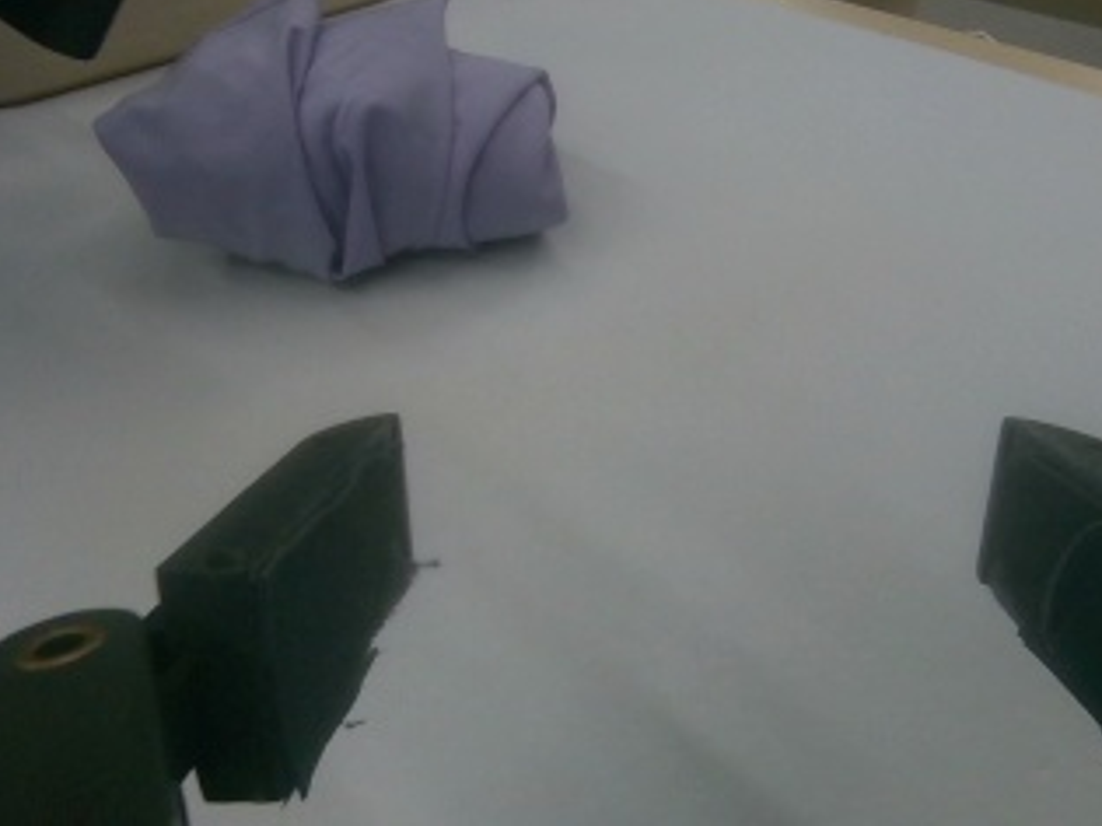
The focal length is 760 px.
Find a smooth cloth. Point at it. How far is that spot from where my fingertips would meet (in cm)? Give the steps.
Where the fingertips would meet: at (685, 450), depth: about 11.2 cm
Smooth cloth: at (334, 145), depth: about 22.4 cm
Forward = object depth - fingertip depth = 22.4 - 11.2 = 11.2 cm
Right of the fingertips: about -9.5 cm
Down from the fingertips: about -8.4 cm
Distance = sqrt(forward^2 + right^2 + down^2) = sqrt(11.2^2 + (-9.5)^2 + (-8.4)^2) = 16.9 cm
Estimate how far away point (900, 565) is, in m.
0.183
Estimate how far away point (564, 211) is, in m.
0.257
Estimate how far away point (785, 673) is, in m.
0.164
